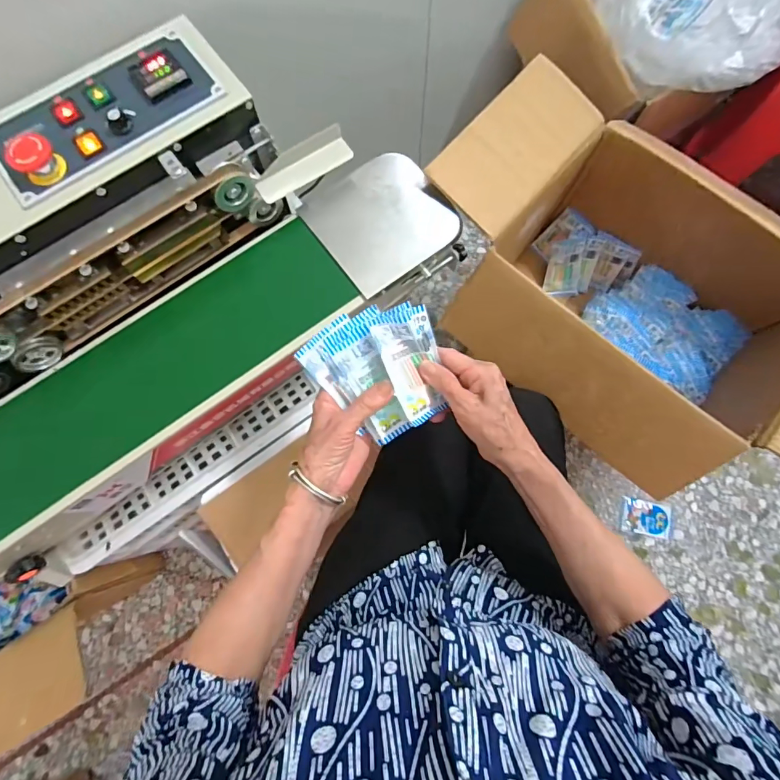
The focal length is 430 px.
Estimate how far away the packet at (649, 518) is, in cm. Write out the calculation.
Opposite edges: (621, 514), (672, 524)
True size: about 10.5 cm
Size in pixels = sqrt((672 - 621)^2 + (524 - 514)^2) = 52 px
Depth = focal length * true size / size in pixels = 430 * 10.5 / 52 = 86.8 cm
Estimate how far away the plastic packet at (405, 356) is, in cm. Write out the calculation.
Opposite edges: (393, 307), (435, 415)
True size: about 10.4 cm
Size in pixels = sqrt((435 - 393)^2 + (415 - 307)^2) = 116 px
Depth = focal length * true size / size in pixels = 430 * 10.4 / 116 = 38.6 cm
